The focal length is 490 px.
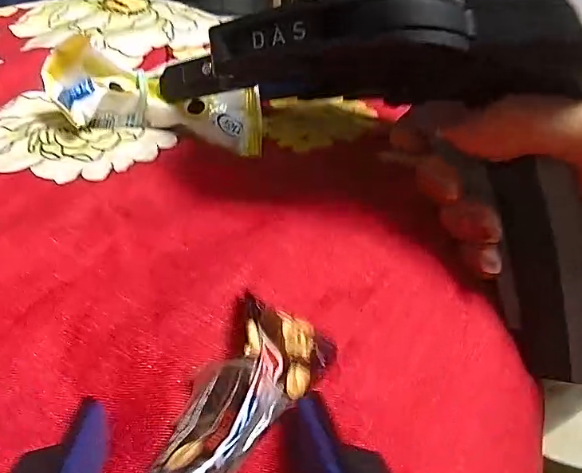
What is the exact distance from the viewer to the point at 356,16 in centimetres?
12.8

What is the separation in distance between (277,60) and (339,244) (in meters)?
0.064

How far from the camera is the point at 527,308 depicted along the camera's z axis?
6.30 inches

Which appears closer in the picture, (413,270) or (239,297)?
(239,297)

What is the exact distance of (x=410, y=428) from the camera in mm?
125

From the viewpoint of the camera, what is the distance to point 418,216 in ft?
0.636

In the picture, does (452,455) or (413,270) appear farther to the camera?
(413,270)

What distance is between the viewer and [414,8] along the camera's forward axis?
4.80 inches

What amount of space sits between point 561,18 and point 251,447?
0.463 ft

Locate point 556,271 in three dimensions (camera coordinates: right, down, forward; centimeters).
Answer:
(9.2, 0.9, 15.1)

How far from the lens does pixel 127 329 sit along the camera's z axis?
0.127m

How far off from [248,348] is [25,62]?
0.257 metres

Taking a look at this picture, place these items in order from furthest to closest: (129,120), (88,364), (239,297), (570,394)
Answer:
(129,120) > (570,394) > (239,297) > (88,364)

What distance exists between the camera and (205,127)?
0.737 ft

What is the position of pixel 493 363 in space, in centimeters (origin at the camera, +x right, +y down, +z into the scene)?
(7.0, 4.0, 15.2)

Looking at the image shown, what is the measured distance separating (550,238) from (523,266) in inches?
0.57

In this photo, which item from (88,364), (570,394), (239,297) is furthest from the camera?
(570,394)

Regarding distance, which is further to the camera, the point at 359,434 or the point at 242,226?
the point at 242,226

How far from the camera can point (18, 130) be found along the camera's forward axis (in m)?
0.211

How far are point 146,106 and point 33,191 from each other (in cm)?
7.2

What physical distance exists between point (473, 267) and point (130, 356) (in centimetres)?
12.5

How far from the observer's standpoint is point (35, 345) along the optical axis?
0.119 m

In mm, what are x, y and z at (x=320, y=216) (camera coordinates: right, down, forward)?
(11, -7, 179)
